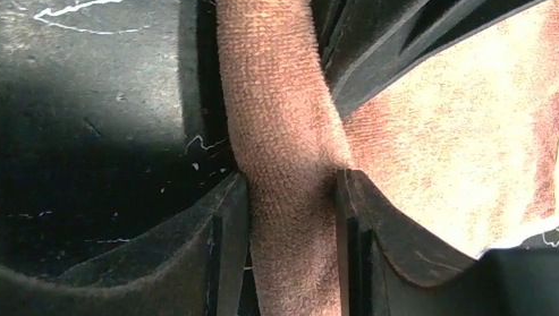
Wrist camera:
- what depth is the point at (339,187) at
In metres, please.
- In camera coordinates, the point at (339,187) has a depth of 0.136 metres.
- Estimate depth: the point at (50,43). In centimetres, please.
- The point at (50,43) is at a depth of 11.5 centimetres.
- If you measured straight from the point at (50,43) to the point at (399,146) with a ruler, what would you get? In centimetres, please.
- The direct distance between the point at (50,43) and the point at (399,146) works out to 11.7 centimetres.
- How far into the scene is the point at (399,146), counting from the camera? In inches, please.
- The distance between the lens and the point at (399,146) is 7.0 inches.
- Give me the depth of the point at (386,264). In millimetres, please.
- The camera is separated from the point at (386,264) by 74 millimetres.
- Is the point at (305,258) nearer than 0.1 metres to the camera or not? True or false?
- False
